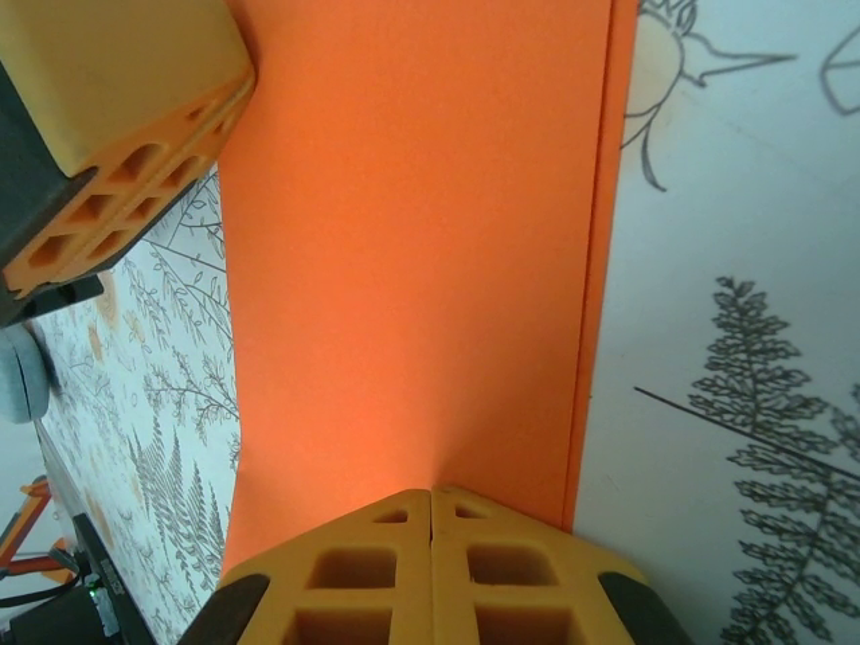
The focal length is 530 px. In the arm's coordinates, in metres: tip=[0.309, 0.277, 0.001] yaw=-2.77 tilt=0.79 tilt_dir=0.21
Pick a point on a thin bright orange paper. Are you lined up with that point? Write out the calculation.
Thin bright orange paper: pixel (419, 153)
Spot straight below the gripper: (439, 511)
Offset right in the picture ≈ -0.004 m
Offset up in the picture ≈ 0.061 m
Picture right, in the arm's axes = (cos(yaw), sin(yaw)) = (cos(-2.77), sin(-2.77)) = (-0.932, -0.363)
Picture up, in the arm's axes = (-sin(yaw), cos(yaw)) = (0.363, -0.932)
Move = offset right · picture right + offset up · picture up = -0.004 · (-0.932, -0.363) + 0.061 · (0.363, -0.932) = (0.026, -0.055) m
Target = tip + move = (0.309, 0.277) + (0.026, -0.055) = (0.335, 0.222) m
Length of the move = √(0.026² + (-0.055)²) = 0.061 m
Lined up (within 0.02 m)? 0.061 ≥ 0.02, so no
